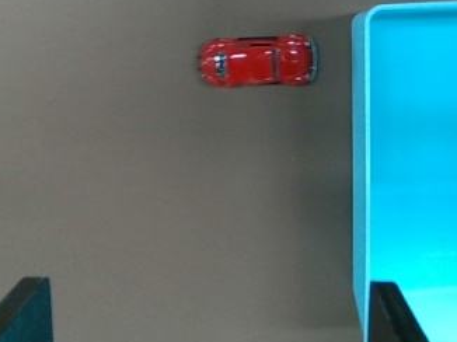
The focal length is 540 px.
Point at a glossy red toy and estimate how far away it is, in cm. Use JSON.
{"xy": [279, 59], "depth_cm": 49.8}
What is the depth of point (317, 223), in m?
0.55
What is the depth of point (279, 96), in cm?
51.7
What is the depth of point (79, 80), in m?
0.51
